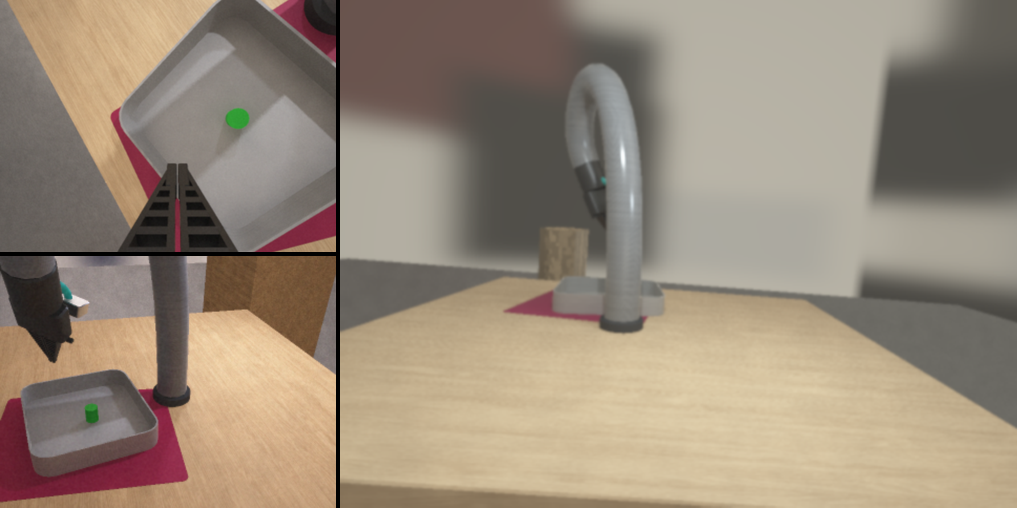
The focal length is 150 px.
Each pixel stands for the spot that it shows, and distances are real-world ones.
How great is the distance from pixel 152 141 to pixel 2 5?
2159 mm

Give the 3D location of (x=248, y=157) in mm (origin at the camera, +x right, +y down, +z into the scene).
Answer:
(119, 45, 215)

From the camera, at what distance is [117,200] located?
0.29 metres

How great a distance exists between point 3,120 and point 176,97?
1960 mm

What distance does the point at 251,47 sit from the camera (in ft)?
0.68

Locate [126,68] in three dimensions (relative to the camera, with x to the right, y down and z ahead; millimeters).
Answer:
(-73, -105, 273)

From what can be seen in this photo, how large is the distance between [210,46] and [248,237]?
0.28 metres

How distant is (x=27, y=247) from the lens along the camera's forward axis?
1449mm

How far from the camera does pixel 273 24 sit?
0.17 metres

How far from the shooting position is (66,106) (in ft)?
1.05

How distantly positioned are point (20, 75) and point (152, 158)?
70.14 inches

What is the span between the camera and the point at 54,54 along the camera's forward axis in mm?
323

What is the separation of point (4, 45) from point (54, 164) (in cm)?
118.1

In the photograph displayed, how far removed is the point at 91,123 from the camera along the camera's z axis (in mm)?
303

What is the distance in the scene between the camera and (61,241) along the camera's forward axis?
1.32 m

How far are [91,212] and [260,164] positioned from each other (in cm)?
137.6

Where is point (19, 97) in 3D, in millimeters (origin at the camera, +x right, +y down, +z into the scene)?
(-1301, -251, 1396)

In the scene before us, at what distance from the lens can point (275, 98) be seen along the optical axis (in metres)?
0.20
